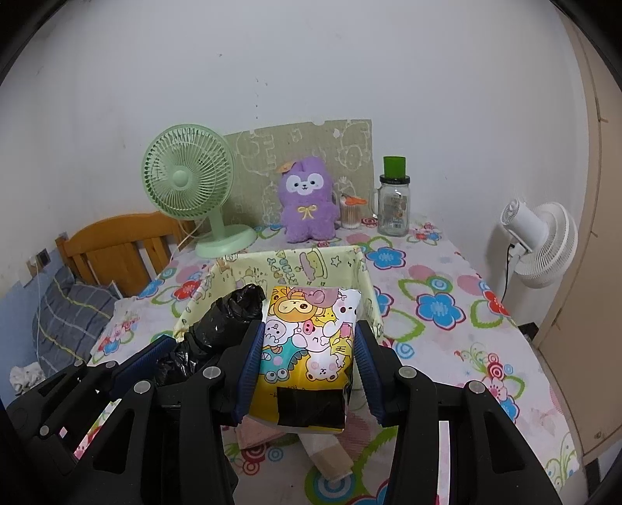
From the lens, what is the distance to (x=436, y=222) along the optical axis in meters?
0.66

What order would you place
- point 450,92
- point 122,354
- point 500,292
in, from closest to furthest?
point 122,354 → point 450,92 → point 500,292

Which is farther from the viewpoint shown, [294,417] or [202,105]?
[202,105]

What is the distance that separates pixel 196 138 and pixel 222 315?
0.42 meters

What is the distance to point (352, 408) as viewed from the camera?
0.700 ft

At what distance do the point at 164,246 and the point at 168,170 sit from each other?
41.4 cm

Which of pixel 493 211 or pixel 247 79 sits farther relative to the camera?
pixel 493 211

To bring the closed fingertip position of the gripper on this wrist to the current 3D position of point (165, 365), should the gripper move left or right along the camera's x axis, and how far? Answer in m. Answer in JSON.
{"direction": "left", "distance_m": 0.084}

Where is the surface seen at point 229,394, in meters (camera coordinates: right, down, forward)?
(-0.026, 0.042, 0.068)

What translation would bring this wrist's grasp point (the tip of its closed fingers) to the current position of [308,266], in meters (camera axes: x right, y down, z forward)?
(-0.002, -0.036, 0.190)

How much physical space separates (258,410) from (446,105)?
0.77 m

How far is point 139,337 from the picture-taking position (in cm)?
32.2

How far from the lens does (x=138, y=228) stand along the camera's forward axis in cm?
68.1

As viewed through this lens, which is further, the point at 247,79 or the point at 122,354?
the point at 247,79

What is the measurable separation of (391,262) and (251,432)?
37.7 cm

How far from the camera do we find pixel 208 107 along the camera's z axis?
51.9 cm

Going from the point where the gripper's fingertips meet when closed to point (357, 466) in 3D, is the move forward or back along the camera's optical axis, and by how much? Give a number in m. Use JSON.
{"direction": "forward", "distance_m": 0.028}

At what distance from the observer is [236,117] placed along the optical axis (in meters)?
0.54

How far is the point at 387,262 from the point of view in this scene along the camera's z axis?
17.72 inches

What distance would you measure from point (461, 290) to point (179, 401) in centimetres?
41.3

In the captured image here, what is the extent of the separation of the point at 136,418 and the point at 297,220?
521 mm

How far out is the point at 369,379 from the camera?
0.265ft

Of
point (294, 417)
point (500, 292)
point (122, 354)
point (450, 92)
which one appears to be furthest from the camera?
point (500, 292)

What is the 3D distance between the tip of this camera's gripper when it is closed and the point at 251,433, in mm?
152

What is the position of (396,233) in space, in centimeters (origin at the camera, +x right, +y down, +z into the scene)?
(20.7, -7.7, 53.6)

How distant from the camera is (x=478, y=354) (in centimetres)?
23.5

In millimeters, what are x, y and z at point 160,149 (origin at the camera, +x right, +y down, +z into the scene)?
(-305, -240, 380)
